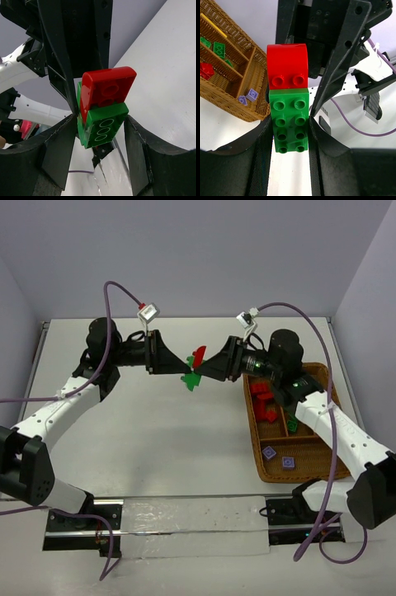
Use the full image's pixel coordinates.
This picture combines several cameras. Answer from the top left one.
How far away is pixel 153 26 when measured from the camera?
2.100 feet

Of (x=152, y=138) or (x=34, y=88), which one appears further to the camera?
(x=34, y=88)

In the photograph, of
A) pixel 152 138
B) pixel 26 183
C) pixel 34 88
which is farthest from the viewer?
pixel 34 88

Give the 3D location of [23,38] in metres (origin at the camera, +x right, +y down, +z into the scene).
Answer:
(-0.299, -0.237, 0.654)

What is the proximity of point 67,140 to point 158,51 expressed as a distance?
54.4 centimetres

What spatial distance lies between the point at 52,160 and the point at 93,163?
1.916 feet

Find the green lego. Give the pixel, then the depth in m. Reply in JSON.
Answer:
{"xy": [104, 124], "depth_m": 0.132}

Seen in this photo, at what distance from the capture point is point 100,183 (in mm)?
558

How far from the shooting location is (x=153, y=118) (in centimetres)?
47.5

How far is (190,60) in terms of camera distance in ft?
1.455

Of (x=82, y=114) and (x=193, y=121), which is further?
(x=193, y=121)

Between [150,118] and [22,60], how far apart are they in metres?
0.376

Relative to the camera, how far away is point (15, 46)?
663 millimetres

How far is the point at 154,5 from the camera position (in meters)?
0.696

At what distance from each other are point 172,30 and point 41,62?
47.3cm

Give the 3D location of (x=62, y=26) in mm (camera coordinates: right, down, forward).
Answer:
(-34, -69, 156)

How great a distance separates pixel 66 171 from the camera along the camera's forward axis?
11.4 cm

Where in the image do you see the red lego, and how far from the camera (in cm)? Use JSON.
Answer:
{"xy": [108, 87], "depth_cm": 10.9}

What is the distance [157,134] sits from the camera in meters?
0.446
